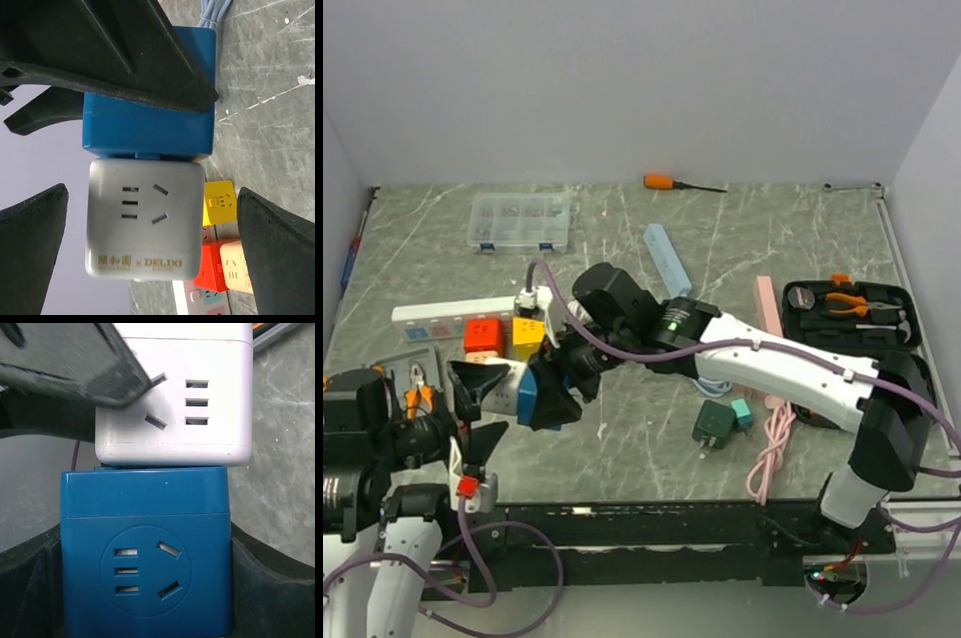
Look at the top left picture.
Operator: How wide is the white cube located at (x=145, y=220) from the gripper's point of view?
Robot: Approximately 5.4 centimeters
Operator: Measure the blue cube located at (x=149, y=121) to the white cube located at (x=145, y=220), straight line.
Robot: Approximately 4.6 centimeters
